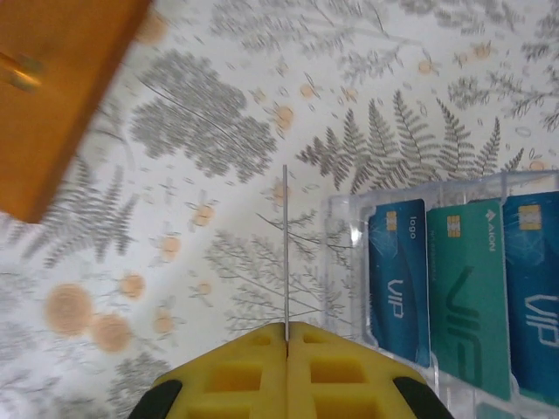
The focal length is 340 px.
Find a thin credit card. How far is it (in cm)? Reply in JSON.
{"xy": [396, 226], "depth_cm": 19.2}
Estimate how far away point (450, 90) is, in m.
0.248
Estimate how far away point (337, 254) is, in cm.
24.7
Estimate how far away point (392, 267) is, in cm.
19.3
